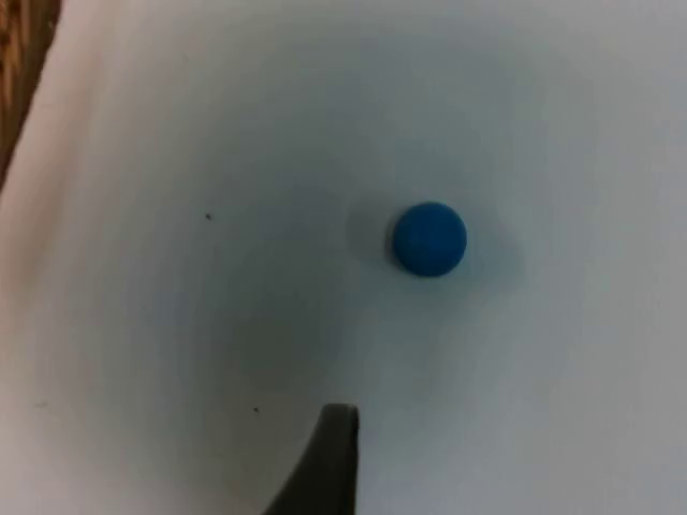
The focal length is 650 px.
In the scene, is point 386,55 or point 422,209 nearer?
point 422,209

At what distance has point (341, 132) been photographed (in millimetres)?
418

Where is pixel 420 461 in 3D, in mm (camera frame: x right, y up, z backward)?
(45, -108, -382)

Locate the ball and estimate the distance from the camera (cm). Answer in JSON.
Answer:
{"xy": [429, 237], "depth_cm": 36.9}

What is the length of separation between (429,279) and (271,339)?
0.10 meters

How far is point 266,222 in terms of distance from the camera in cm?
40.6

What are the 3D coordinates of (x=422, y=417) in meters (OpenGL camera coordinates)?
(0.047, -0.084, -0.386)

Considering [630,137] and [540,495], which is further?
[630,137]

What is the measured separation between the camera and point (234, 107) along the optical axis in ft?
1.38

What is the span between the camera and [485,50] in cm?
43.0

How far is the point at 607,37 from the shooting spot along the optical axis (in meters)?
0.43

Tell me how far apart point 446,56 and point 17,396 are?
13.26 inches

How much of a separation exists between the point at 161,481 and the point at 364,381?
0.13 metres

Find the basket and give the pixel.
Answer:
(19, 63)

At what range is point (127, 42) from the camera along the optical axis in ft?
1.40

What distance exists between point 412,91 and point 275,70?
0.09 meters

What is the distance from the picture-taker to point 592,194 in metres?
0.41

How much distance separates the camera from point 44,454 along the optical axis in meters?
0.38
